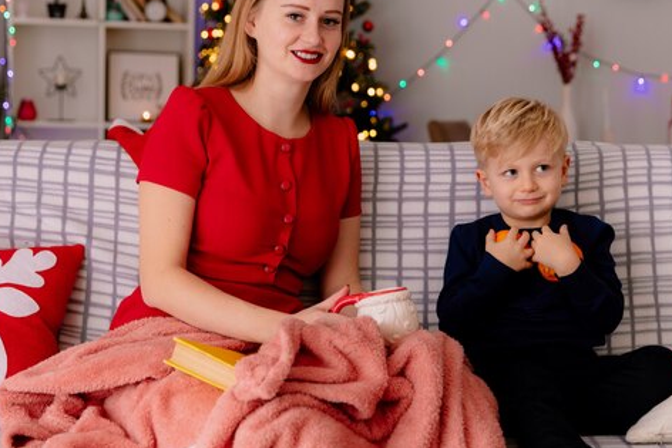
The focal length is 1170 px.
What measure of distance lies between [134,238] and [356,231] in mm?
419

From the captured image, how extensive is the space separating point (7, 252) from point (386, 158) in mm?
738

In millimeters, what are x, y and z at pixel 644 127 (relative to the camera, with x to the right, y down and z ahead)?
(1389, -436, 5238)

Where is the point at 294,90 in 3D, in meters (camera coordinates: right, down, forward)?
(-0.07, -0.24, 2.08)

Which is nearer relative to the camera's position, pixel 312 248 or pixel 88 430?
pixel 88 430

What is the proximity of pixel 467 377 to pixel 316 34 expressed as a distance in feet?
2.15

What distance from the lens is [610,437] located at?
74.1 inches

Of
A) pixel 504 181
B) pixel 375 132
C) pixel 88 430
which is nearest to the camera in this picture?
pixel 88 430

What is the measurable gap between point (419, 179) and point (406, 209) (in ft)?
0.22

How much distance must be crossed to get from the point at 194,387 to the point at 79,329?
1.70ft

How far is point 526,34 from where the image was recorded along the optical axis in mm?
5197

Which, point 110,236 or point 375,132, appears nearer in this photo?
point 110,236

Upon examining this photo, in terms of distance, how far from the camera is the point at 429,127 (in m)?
4.71

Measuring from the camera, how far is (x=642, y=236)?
227 centimetres

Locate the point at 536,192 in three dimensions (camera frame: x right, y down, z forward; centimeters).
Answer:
(35, -5, 203)

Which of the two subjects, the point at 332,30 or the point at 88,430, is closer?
the point at 88,430

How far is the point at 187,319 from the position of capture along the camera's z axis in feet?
6.25

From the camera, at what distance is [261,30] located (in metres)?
2.07

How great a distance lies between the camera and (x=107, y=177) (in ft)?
7.37

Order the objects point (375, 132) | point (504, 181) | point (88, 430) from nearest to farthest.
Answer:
point (88, 430) → point (504, 181) → point (375, 132)

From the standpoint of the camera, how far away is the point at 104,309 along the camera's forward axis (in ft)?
7.13

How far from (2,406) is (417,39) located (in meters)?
3.70

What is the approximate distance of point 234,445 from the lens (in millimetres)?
1509
